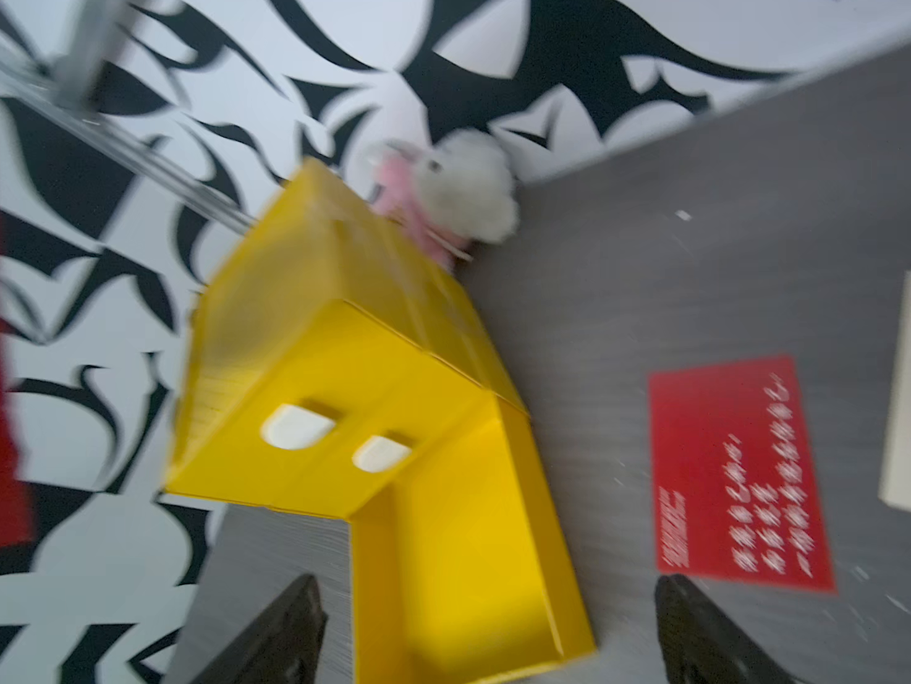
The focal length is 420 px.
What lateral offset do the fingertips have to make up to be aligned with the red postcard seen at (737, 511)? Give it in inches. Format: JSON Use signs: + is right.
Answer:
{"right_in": 6.1}
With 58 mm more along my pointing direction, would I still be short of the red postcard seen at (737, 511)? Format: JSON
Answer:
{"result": true}
